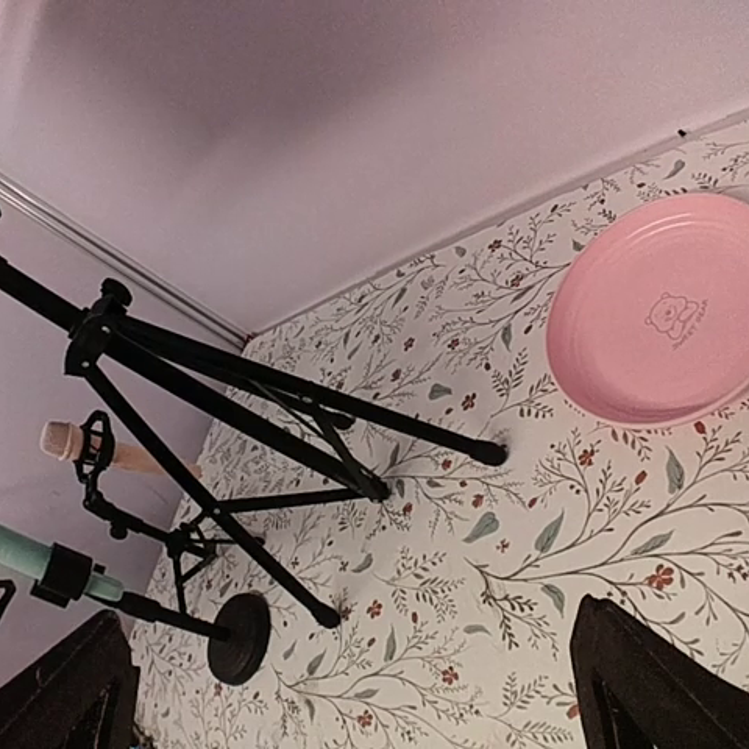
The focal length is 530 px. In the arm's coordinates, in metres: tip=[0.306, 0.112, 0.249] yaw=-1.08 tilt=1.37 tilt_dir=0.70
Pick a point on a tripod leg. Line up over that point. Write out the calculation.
Tripod leg: pixel (325, 615)
Where the gripper would land: (686, 699)
Offset right in the image: about -0.270 m
Offset up in the image: about 0.150 m
Image right, in the arm's axes = (cos(yaw), sin(yaw)) = (cos(-1.08), sin(-1.08)) = (0.471, -0.882)
Image up, in the arm's axes = (-sin(yaw), cos(yaw)) = (0.882, 0.471)
Move = offset right * image right + offset up * image up = -0.270 * (0.471, -0.882) + 0.150 * (0.882, 0.471) = (0.005, 0.309) m
Target = tip + move = (0.306, 0.112) + (0.005, 0.309) = (0.311, 0.421) m
Distance to move = sqrt(0.005^2 + 0.309^2) = 0.309 m
Already lined up (within 0.02 m)? 0.309 >= 0.02, so no
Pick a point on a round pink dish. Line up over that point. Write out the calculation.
Round pink dish: pixel (668, 315)
Where the gripper would land: (686, 699)
Offset right in the image: about 0.093 m (measured in the arm's xy plane; from this camera angle, the point appears left of the landing spot)
Offset up in the image: about 0.237 m
Image right, in the arm's axes = (cos(yaw), sin(yaw)) = (cos(-1.08), sin(-1.08)) = (0.471, -0.882)
Image up, in the arm's axes = (-sin(yaw), cos(yaw)) = (0.882, 0.471)
Move = offset right * image right + offset up * image up = 0.093 * (0.471, -0.882) + 0.237 * (0.882, 0.471) = (0.253, 0.030) m
Target = tip + move = (0.306, 0.112) + (0.253, 0.030) = (0.559, 0.142) m
Distance to move = sqrt(0.253^2 + 0.030^2) = 0.255 m
Already lined up (within 0.02 m)? 0.255 >= 0.02, so no
